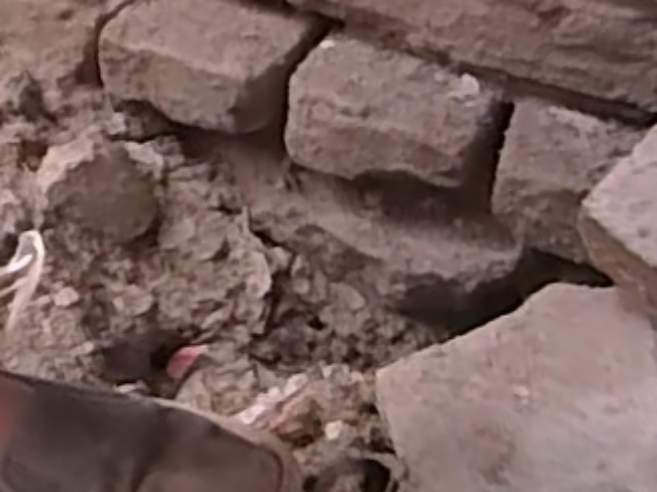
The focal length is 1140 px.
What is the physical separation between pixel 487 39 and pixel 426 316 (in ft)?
0.613

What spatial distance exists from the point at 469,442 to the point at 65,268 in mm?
251

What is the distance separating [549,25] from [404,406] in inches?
8.67

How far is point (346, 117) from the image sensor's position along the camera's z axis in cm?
65.3

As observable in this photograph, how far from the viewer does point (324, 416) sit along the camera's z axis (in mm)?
682

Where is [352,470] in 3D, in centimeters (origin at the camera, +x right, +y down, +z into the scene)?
(1.3, 12.7, 64.4)

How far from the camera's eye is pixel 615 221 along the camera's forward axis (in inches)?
21.48

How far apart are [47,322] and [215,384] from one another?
116mm

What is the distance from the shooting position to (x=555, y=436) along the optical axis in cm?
55.3

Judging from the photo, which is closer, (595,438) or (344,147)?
(595,438)

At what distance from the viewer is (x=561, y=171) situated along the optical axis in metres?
0.622

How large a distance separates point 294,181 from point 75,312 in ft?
0.535

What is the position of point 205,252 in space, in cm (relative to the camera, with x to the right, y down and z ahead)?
(-7.8, 0.4, 72.4)

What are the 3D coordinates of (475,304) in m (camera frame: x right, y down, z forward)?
(0.091, 0.036, 0.717)

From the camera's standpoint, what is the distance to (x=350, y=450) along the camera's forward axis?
2.155 ft

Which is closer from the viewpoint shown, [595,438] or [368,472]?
[595,438]

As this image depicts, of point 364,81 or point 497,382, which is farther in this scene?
point 364,81

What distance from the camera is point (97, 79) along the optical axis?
72.8 cm

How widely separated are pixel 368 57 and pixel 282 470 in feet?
0.855

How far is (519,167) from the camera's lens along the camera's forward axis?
24.70 inches

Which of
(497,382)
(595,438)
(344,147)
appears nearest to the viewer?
(595,438)

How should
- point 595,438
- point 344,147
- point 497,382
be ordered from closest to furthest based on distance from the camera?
point 595,438 < point 497,382 < point 344,147

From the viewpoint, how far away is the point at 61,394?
569mm
